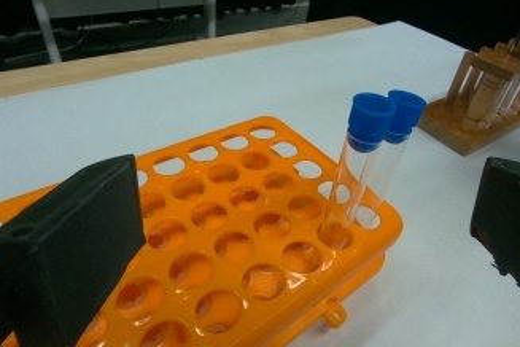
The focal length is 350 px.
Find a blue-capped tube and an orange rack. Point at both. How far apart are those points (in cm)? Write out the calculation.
Blue-capped tube: pixel (372, 110), depth ≈ 12.8 cm
Orange rack: pixel (234, 279), depth ≈ 14.7 cm
Difference in the image plane ≈ 8.8 cm
Depth difference = 14.7 - 12.8 = 1.9 cm
Straight-line distance = √(difference in the image plane² + depth difference²) = √(8.8² + 1.9²) = 9.0 cm
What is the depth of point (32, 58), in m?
1.631
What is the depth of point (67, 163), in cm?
25.8
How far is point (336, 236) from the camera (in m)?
0.170
